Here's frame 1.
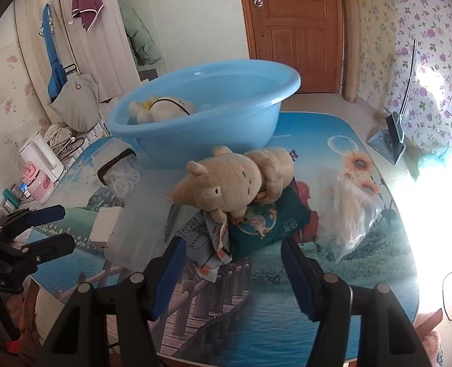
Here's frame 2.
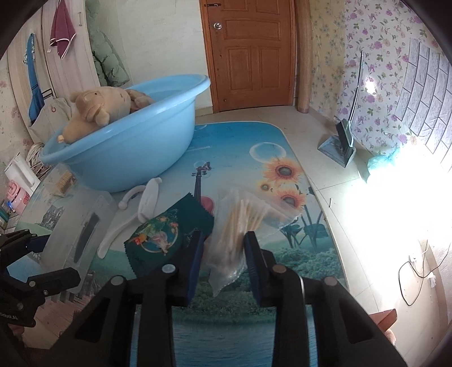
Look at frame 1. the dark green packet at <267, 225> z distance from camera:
6.3 inches.
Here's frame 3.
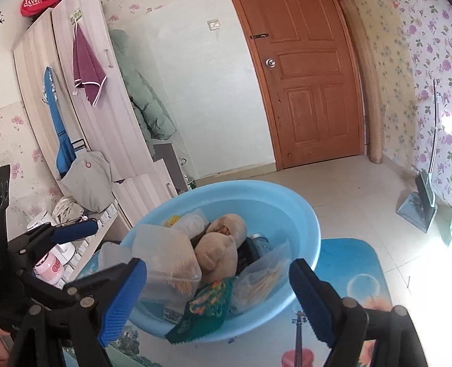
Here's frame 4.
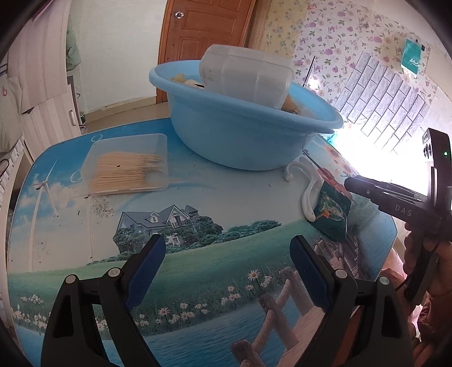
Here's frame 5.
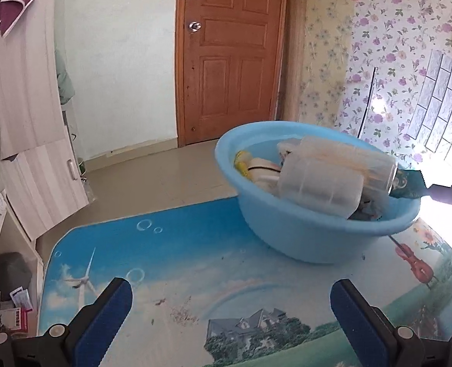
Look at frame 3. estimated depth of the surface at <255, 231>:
12.2 inches.
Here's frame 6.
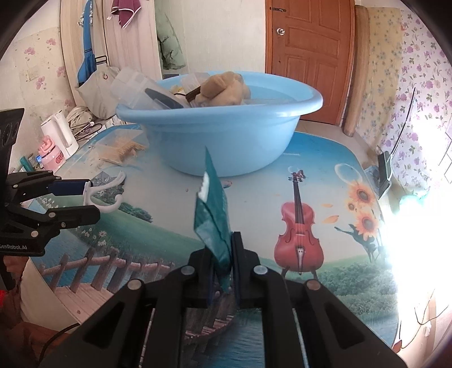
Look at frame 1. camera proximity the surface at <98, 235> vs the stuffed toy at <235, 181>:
The stuffed toy at <235, 181>.
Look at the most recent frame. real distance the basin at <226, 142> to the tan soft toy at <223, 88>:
2.5 inches.
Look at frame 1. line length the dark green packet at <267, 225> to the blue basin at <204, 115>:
4.1 inches.
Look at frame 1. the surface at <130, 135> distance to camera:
5.9 inches.
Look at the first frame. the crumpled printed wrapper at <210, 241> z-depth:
5.4 inches.
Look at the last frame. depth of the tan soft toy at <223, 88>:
6.0 inches.
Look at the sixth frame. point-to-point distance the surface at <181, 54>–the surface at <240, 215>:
50.7 inches.
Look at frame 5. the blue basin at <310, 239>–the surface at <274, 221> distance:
1.5 inches.
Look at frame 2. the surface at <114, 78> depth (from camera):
33.2 inches.
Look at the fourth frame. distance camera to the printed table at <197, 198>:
6.5 inches.
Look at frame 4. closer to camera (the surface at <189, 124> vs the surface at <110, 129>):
The surface at <189, 124>.
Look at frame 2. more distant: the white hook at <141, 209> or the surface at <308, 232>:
The white hook at <141, 209>.
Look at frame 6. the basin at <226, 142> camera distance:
5.4 inches.
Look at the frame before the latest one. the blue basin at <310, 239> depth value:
8.2 inches.
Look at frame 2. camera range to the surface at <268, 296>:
2.4 inches.
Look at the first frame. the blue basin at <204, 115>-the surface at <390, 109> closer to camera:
The blue basin at <204, 115>.
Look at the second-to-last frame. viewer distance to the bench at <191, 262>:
9.2 inches.
